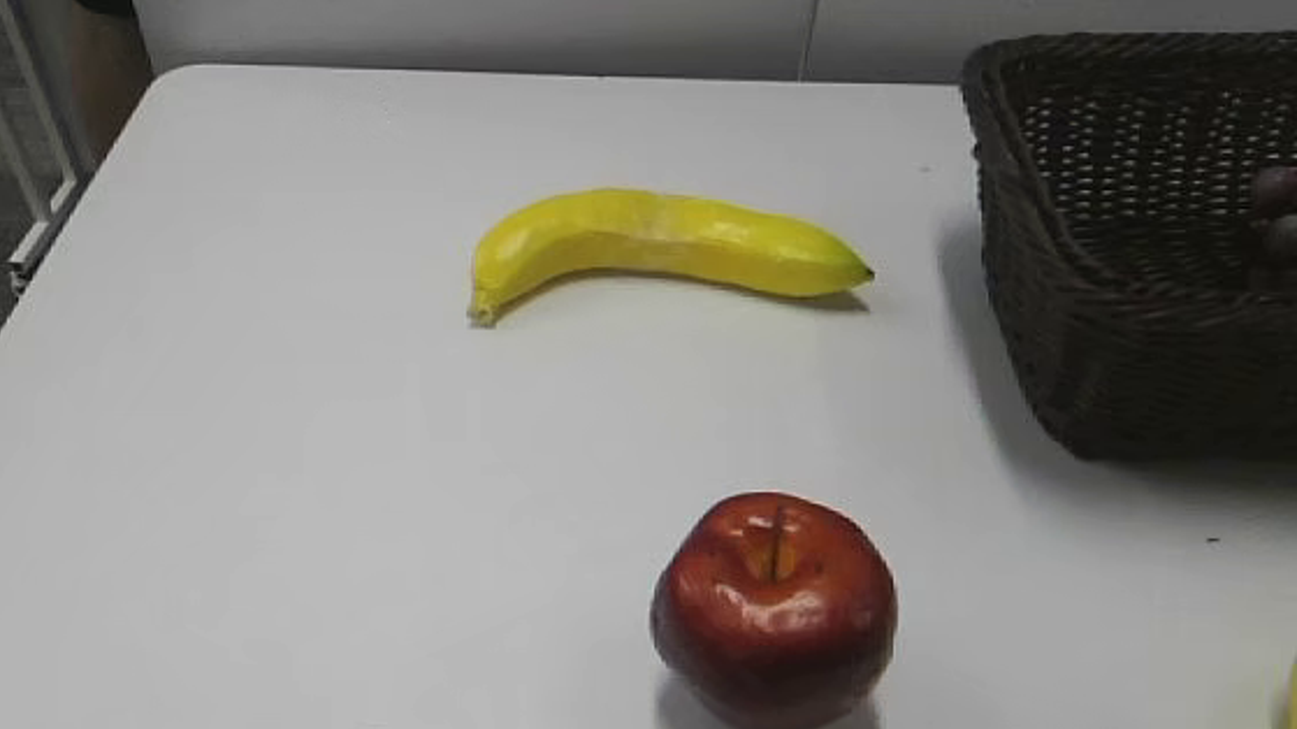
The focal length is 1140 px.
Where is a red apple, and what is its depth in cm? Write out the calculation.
Position in the image: (773, 609)
Opposite edges: (693, 527), (864, 697)
Size in pixels = sqrt((864 - 693)^2 + (697 - 527)^2) = 241 px
Actual size ≈ 7.2 cm
Depth = focal length * actual size / size in pixels = 1140 * 7.2 / 241 = 34.1 cm
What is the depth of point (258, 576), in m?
0.43
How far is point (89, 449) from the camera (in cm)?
47.0
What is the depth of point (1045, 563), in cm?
42.3
